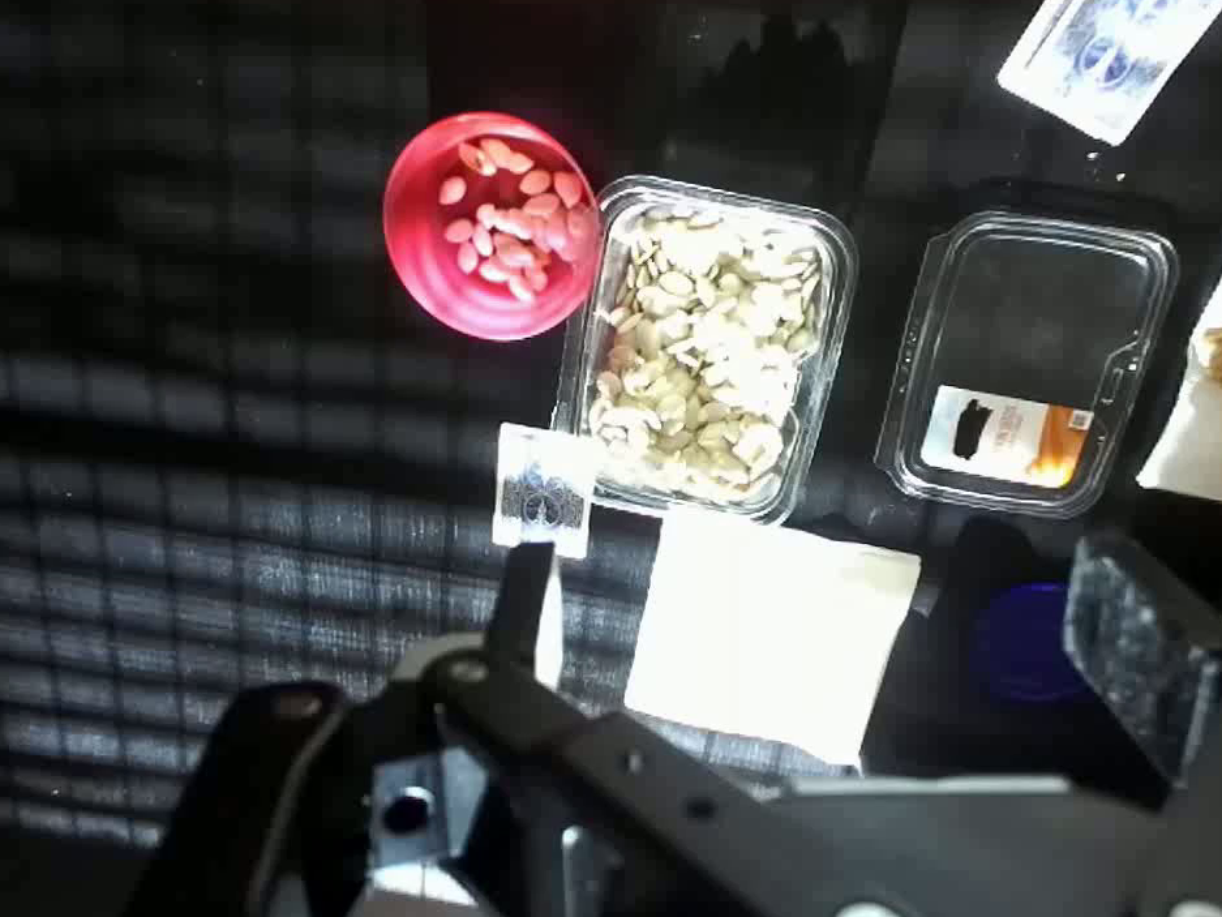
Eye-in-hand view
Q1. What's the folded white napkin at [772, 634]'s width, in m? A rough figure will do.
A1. around 0.17 meters

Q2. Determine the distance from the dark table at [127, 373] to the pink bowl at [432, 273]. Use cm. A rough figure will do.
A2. around 24 centimeters

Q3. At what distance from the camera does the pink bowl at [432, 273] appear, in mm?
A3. around 564 millimeters

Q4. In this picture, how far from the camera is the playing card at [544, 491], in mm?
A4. around 636 millimeters

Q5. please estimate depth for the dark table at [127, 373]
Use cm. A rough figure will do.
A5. around 64 centimeters

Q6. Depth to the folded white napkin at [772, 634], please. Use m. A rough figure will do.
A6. around 0.65 meters

